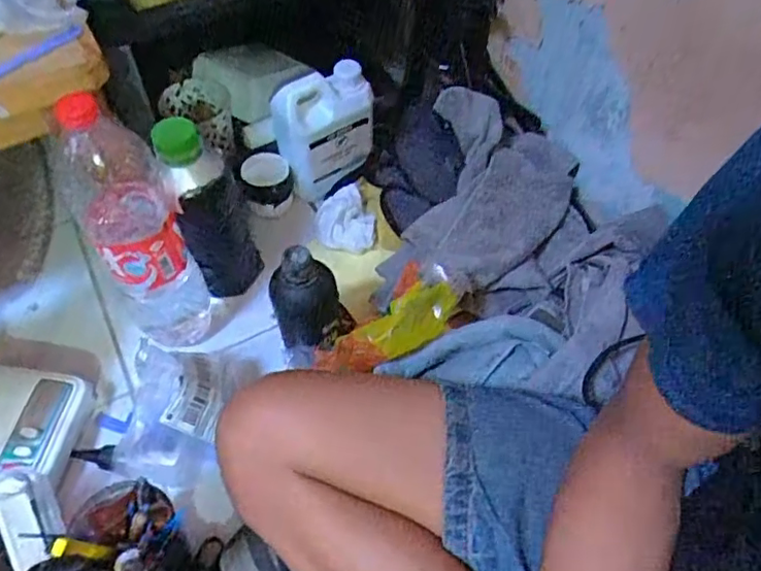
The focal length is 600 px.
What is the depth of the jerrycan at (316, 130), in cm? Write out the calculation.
Edge pixels: (305, 75), (350, 173)
Physical span ≈ 14.4 cm
Span in pixels = √((350 - 305)² + (173 - 75)²) = 108 px
Depth = focal length × physical span / span in pixels = 600 × 14.4 / 108 = 80.0 cm
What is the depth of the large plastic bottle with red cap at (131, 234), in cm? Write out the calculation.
Edge pixels: (64, 96), (198, 340)
Physical span ≈ 28.1 cm
Span in pixels = √((198 - 64)² + (340 - 96)²) = 278 px
Depth = focal length × physical span / span in pixels = 600 × 28.1 / 278 = 60.6 cm
